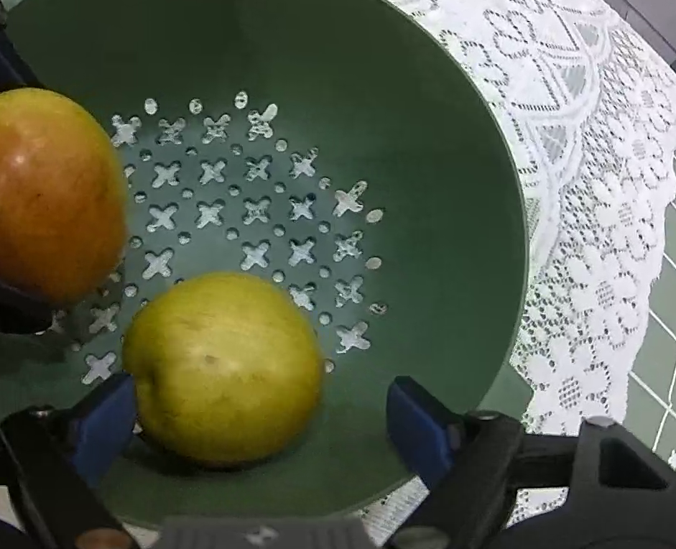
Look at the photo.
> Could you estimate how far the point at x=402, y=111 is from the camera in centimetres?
I'd say 20 cm.
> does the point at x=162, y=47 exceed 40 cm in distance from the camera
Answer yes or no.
no
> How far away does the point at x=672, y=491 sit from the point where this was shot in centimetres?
Its depth is about 6 cm.
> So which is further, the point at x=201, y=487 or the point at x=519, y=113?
My answer is the point at x=519, y=113.
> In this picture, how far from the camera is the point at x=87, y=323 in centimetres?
Close to 19 cm.
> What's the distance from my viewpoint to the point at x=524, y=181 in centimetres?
The depth is 29 cm.
